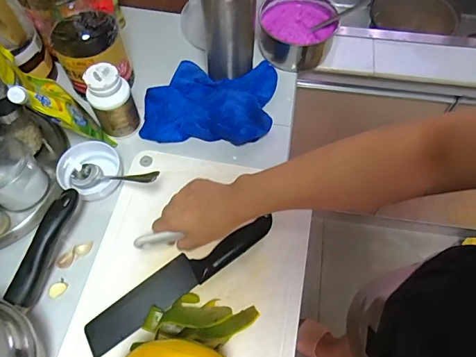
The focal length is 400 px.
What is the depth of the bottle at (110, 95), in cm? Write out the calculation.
Edge pixels: (93, 64), (130, 134)
Actual size ≈ 12.0 cm
Size in pixels = √((130 − 93)² + (134 − 64)²) = 79 px
Distance from the camera = focal length × actual size / size in pixels = 400 × 12.0 / 79 = 60.8 cm
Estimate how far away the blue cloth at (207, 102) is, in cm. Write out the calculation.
Edge pixels: (145, 94), (271, 99)
Actual size ≈ 20.8 cm
Size in pixels = √((271 − 145)² + (99 − 94)²) = 126 px
Distance from the camera = focal length × actual size / size in pixels = 400 × 20.8 / 126 = 66.0 cm
